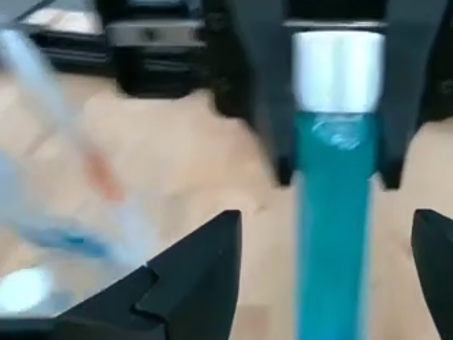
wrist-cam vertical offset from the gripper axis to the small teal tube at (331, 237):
Down by 0.4 centimetres
